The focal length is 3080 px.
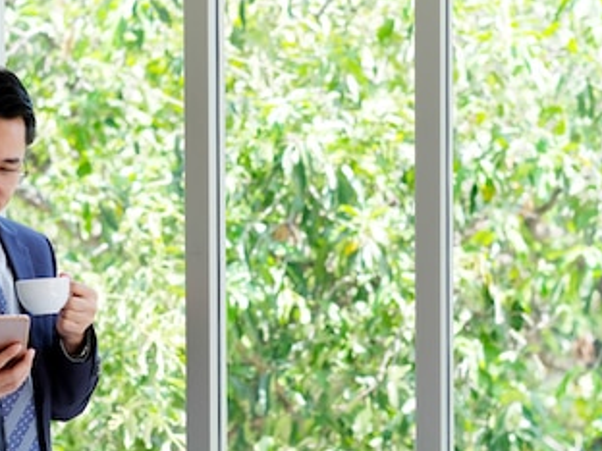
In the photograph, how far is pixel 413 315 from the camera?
18.1 feet

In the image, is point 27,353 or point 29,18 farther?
point 29,18

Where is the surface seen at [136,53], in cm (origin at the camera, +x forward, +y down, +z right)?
(592, -33, -32)

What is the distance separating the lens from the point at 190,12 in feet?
18.9

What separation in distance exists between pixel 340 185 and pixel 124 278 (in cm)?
54

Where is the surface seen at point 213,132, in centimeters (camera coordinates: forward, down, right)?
(576, -18, -16)

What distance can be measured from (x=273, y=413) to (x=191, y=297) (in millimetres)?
264

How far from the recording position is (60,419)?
531 cm

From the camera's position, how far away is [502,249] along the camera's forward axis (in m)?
5.40

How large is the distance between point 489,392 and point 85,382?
73 cm

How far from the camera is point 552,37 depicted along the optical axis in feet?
17.4

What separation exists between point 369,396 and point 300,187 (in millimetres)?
410

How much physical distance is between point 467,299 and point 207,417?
1.97 feet

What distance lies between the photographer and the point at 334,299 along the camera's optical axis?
5.63 m

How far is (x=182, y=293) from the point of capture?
586 centimetres

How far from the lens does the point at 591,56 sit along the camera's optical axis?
5.27 m

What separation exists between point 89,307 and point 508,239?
2.53 feet

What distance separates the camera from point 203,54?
5.74 m

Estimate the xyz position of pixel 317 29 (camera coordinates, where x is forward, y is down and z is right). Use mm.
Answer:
(5637, -358, 30)

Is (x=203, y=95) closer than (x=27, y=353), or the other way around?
(x=27, y=353)
